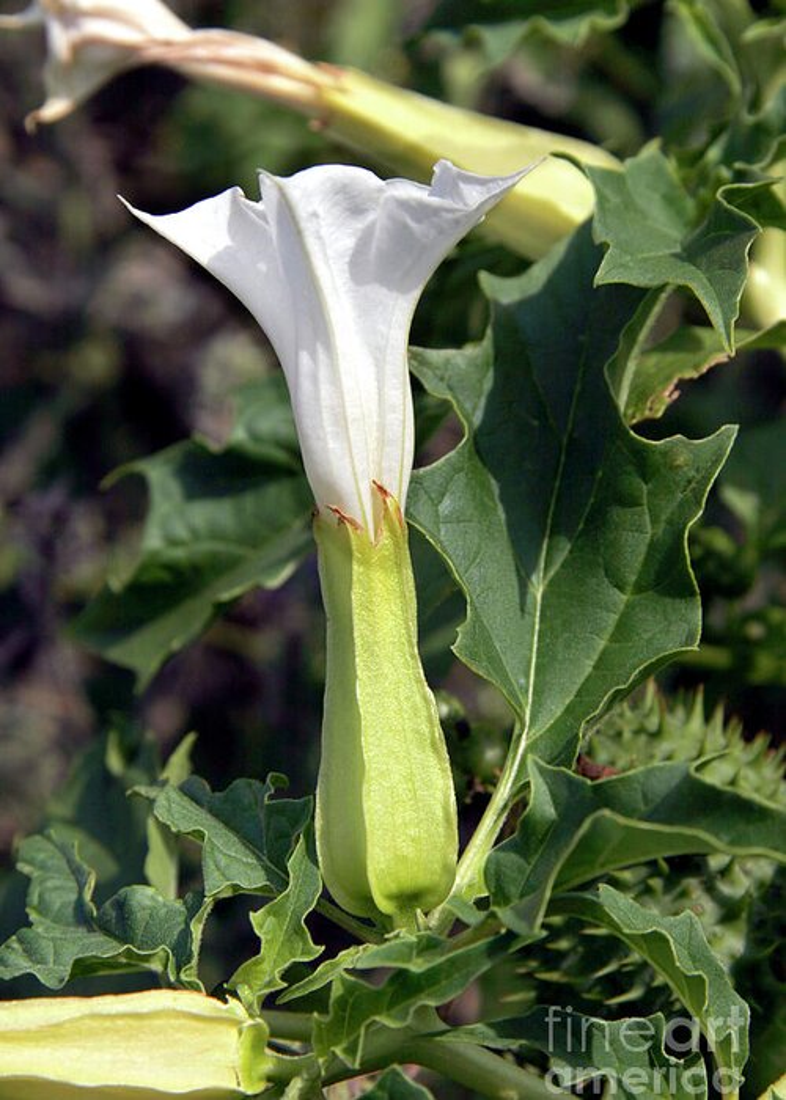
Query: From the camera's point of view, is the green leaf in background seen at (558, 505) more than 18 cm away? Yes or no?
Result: Yes
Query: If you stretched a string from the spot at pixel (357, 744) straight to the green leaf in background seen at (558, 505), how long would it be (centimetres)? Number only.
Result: 4.1
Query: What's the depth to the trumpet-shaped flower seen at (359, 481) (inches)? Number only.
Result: 9.2
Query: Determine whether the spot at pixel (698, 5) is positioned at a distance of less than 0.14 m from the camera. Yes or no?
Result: No
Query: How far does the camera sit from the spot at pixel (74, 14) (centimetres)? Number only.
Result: 29.9
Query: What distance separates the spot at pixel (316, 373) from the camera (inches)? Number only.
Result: 9.0
